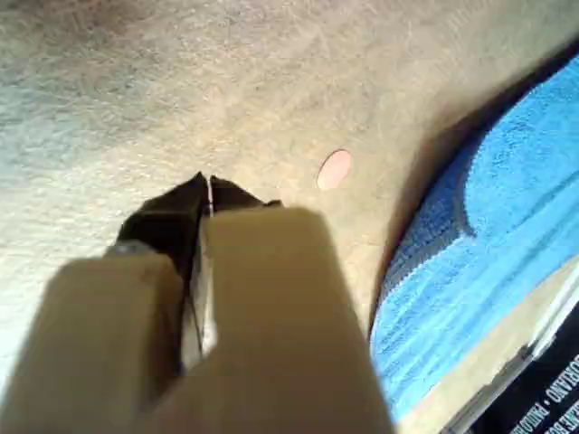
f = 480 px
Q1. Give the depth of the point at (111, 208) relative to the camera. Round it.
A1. Approximately 3 inches.

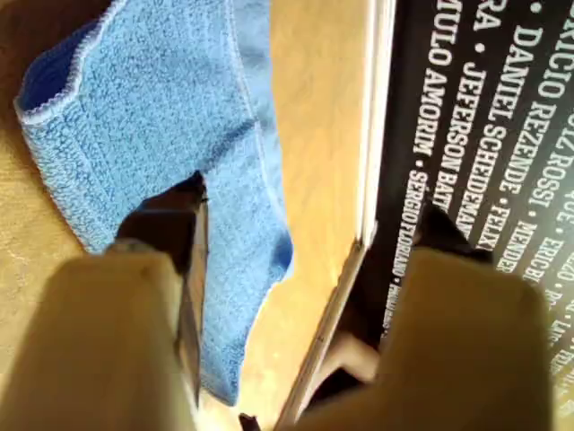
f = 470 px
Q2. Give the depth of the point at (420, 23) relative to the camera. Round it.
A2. Approximately 22 inches.

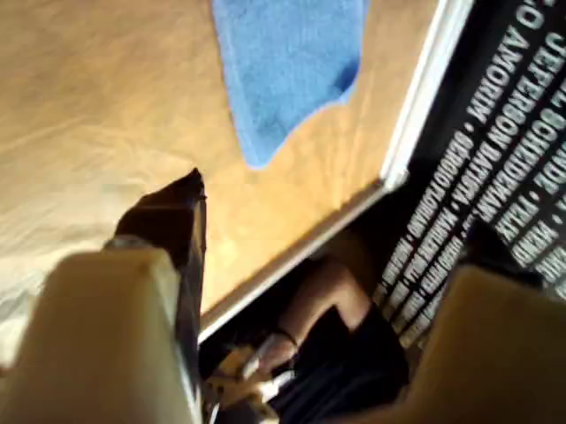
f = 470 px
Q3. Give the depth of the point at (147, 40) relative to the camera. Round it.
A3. Approximately 11 inches.

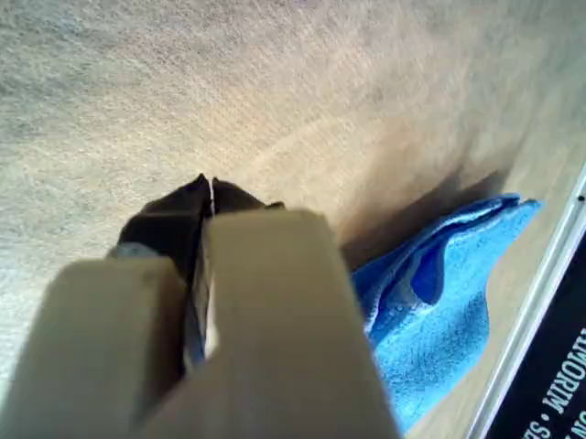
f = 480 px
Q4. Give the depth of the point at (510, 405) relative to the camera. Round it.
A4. Approximately 28 inches.

